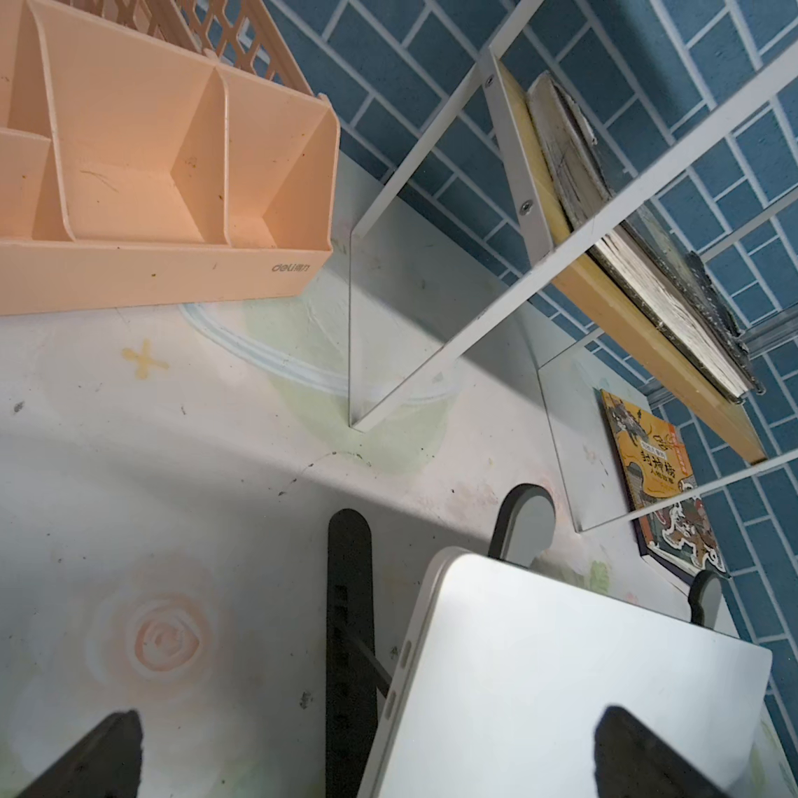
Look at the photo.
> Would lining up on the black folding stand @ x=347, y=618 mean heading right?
No.
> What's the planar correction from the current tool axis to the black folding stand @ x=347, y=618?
Left by 1.1 centimetres, then down by 10.3 centimetres.
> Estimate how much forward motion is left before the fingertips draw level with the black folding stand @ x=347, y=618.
12.3 centimetres.
